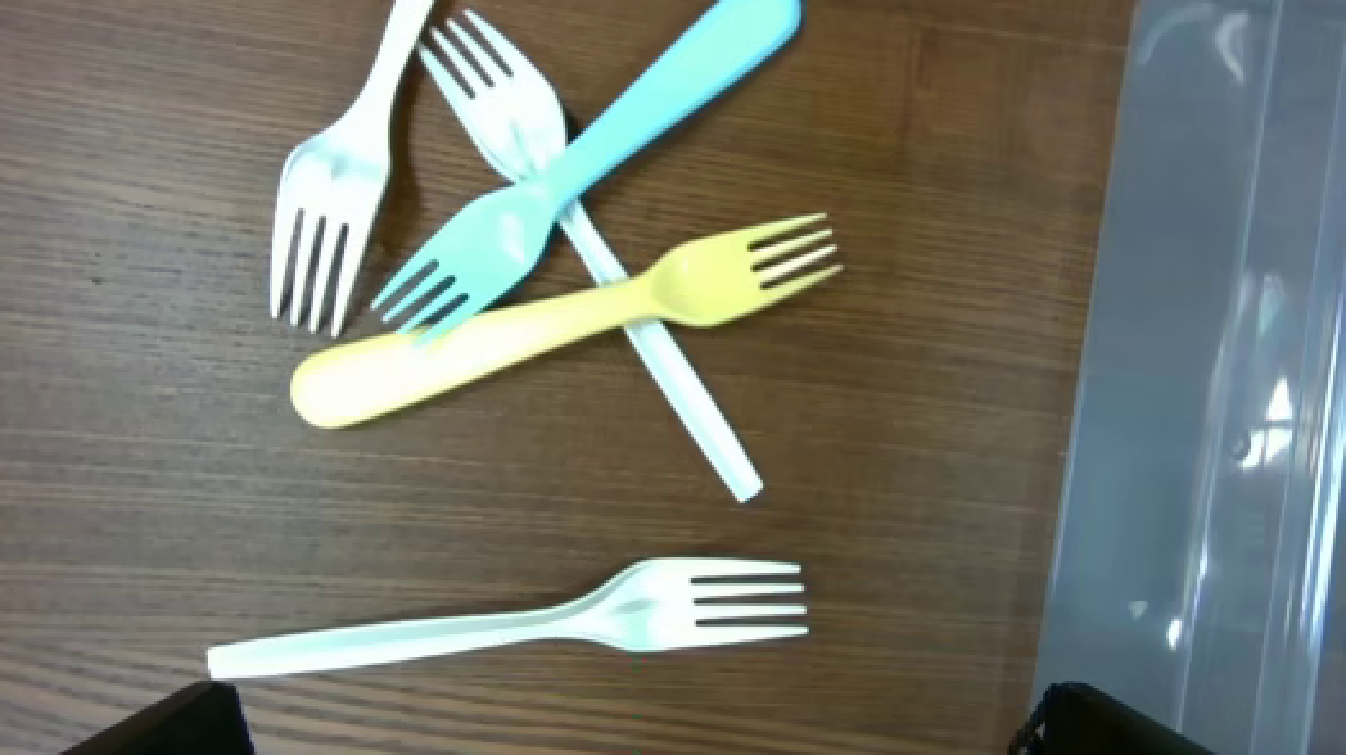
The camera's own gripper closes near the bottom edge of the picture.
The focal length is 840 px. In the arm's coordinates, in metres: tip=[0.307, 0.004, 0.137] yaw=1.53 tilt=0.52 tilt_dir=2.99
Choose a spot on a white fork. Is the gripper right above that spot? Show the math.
White fork: at (643, 615)
Where the gripper would land: (614, 576)
Gap right in the image: about 0.008 m
Gap up in the image: about -0.011 m
Image right, in the arm's axes = (cos(yaw), sin(yaw)) = (cos(1.53), sin(1.53)) = (0.041, 0.999)
Image up, in the arm's axes = (-sin(yaw), cos(yaw)) = (-0.999, 0.041)
Move = gap right * image right + gap up * image up = 0.008 * (0.041, 0.999) + (-0.011) * (-0.999, 0.041) = (0.011, 0.008) m
New position = tip + move = (0.307, 0.004) + (0.011, 0.008) = (0.318, 0.012) m
Distance to move = sqrt(0.011^2 + 0.008^2) = 0.014 m
Lined up (within 0.02 m)? 0.014 < 0.02, so yes
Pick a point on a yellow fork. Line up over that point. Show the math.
Yellow fork: at (366, 378)
Where the gripper would land: (614, 576)
Gap right in the image: about -0.069 m
Gap up in the image: about 0.056 m
Image right, in the arm's axes = (cos(yaw), sin(yaw)) = (cos(1.53), sin(1.53)) = (0.041, 0.999)
Image up, in the arm's axes = (-sin(yaw), cos(yaw)) = (-0.999, 0.041)
Move = gap right * image right + gap up * image up = -0.069 * (0.041, 0.999) + 0.056 * (-0.999, 0.041) = (-0.059, -0.067) m
New position = tip + move = (0.307, 0.004) + (-0.059, -0.067) = (0.248, -0.063) m
Distance to move = sqrt((-0.059)^2 + (-0.067)^2) = 0.089 m
Already lined up (within 0.02 m)? 0.089 >= 0.02, so no
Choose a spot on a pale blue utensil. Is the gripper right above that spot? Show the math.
Pale blue utensil: at (479, 258)
Where the gripper would land: (614, 576)
Gap right in the image: about -0.038 m
Gap up in the image: about 0.090 m
Image right, in the arm's axes = (cos(yaw), sin(yaw)) = (cos(1.53), sin(1.53)) = (0.041, 0.999)
Image up, in the arm's axes = (-sin(yaw), cos(yaw)) = (-0.999, 0.041)
Move = gap right * image right + gap up * image up = -0.038 * (0.041, 0.999) + 0.090 * (-0.999, 0.041) = (-0.091, -0.034) m
New position = tip + move = (0.307, 0.004) + (-0.091, -0.034) = (0.216, -0.030) m
Distance to move = sqrt((-0.091)^2 + (-0.034)^2) = 0.097 m
Lined up (within 0.02 m)? 0.097 >= 0.02, so no
